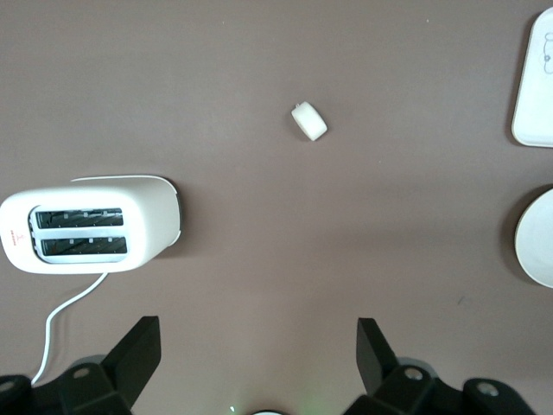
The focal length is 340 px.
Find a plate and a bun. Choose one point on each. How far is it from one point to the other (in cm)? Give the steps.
Plate: at (538, 239), depth ≈ 60.9 cm
Bun: at (309, 120), depth ≈ 55.4 cm
Gap in the image plane ≈ 47.1 cm
Depth gap = 60.9 − 55.4 = 5.5 cm
Straight-line distance = √(gap in the image plane² + depth gap²) = √(47.1² + 5.5²) = 47.4 cm
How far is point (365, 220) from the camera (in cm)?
62.3
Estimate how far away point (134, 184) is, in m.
0.54
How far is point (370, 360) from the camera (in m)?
0.13
